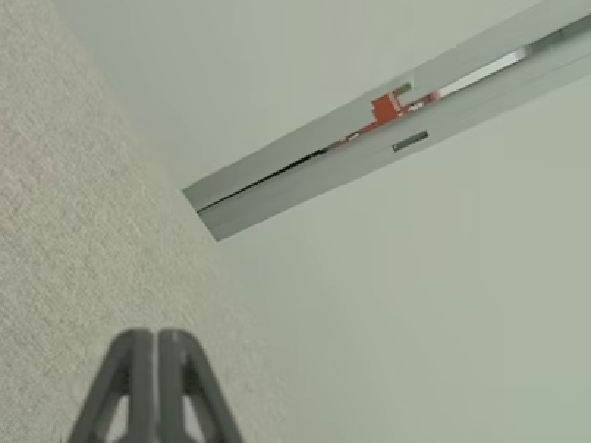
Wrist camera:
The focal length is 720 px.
Question: What's the distance from my viewpoint to the rail at pixel column 515, row 75?
[1] 29.0 inches
[2] 13.5 inches
[3] 62.3 inches
Answer: [1]

Question: From where this photo was taken, how far away is point column 489, row 229?
[1] 6.7 inches
[2] 18.9 inches
[3] 11.2 inches
[4] 31.9 inches
Answer: [4]

Question: Between the rail at pixel column 515, row 75 and point column 489, row 229, what's the distance?
[1] 17.0 inches
[2] 10.3 inches
[3] 27.9 inches
[4] 6.3 inches
Answer: [4]

Question: distance from point column 134, row 154 to point column 46, row 264?
[1] 3.6 inches
[2] 5.8 inches
[3] 9.4 inches
Answer: [2]

Question: If I'm looking through this camera, how far away is point column 134, row 154?
[1] 31.1 inches
[2] 15.6 inches
Answer: [2]

Question: Who's farther from the camera here, point column 46, row 264 or point column 566, row 280?
[1] point column 46, row 264
[2] point column 566, row 280
Answer: [2]

Question: Between point column 3, row 66 and point column 420, row 106, how much farther out is the latter?
[1] 28.7 inches
[2] 11.0 inches
[3] 17.7 inches
Answer: [3]

